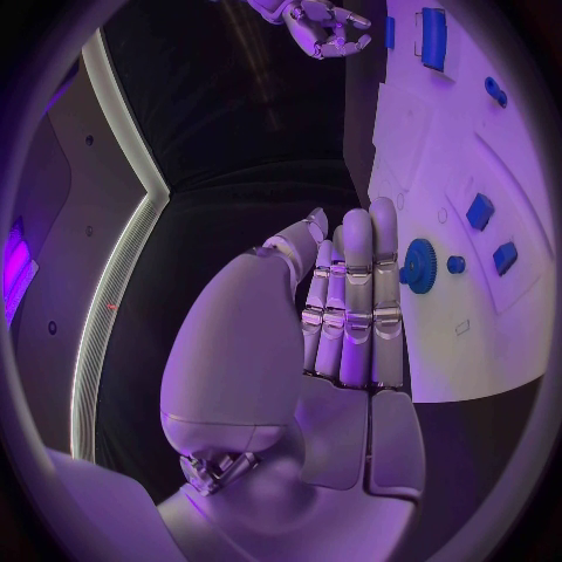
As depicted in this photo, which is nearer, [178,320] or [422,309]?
[422,309]

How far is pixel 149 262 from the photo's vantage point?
3.282 ft

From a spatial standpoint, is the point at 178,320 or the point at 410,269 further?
the point at 178,320

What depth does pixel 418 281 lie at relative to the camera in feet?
0.55

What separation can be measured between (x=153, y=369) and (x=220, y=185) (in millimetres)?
1070

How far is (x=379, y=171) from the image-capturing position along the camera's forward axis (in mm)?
273

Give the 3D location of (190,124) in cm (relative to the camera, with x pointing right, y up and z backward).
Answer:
(-68.3, 91.1, -83.1)

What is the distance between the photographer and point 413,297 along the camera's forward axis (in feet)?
0.64

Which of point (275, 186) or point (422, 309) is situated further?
point (275, 186)

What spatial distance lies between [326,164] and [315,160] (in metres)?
0.07

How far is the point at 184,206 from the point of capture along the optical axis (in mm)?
1084

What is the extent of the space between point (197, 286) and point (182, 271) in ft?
0.59

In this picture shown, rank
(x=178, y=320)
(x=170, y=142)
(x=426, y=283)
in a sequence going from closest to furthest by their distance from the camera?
(x=426, y=283) → (x=178, y=320) → (x=170, y=142)

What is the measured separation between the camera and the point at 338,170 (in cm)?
80.0

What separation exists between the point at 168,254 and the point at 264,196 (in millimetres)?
750

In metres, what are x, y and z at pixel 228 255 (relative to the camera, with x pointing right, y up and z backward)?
(-0.284, 0.102, -0.794)

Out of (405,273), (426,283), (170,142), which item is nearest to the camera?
(426,283)

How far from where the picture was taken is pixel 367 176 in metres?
0.38

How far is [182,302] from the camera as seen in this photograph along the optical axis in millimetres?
783

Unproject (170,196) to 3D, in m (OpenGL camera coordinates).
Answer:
(-1.157, 0.689, -1.299)

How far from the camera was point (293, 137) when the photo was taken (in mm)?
797

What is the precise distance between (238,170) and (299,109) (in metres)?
0.55

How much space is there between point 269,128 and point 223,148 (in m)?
0.38
